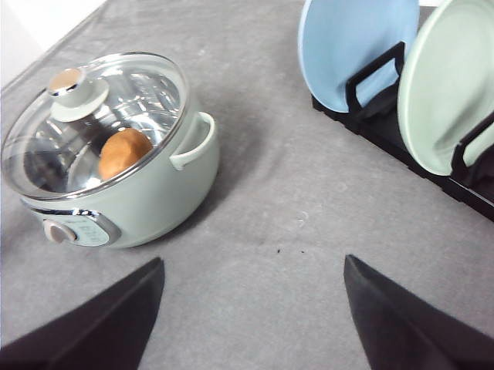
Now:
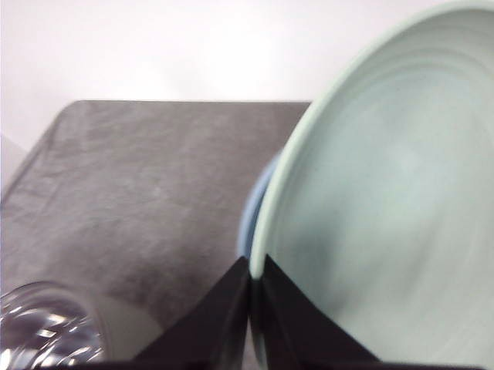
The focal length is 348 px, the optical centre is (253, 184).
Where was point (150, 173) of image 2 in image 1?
[196, 41]
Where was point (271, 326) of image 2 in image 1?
on the gripper
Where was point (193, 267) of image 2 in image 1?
[231, 98]
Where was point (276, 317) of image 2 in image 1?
on the gripper
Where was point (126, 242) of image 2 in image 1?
hidden
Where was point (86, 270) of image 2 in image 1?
hidden
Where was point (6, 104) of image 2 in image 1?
out of view
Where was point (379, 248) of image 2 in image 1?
out of view
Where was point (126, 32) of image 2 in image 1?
out of view
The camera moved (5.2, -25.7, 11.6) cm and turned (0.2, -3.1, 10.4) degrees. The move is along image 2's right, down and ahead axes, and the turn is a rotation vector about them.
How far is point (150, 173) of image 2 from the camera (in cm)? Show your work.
Match in image 1: (196, 41)
Lens distortion: small
Without the rotation = (196, 41) rotated by (-0.2, 3.1, -10.4) degrees = (191, 55)
Shift in y = 55 − 173 = -118 px
Pixels from centre = 55 − 184 = -129 px
Depth = (focal length × move down − pixels from centre × move ahead) ÷ shift = (348 × (-25.7) − (-129) × 11.6) ÷ (-118) = (-8943.6 − (-1496.4)) ÷ (-118) = -7447.2 ÷ (-118) = 63.1 cm
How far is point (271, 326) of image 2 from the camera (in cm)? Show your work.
Match in image 1: it moves with the camera, so can't triangulate
Depth ≈ 9.2 cm
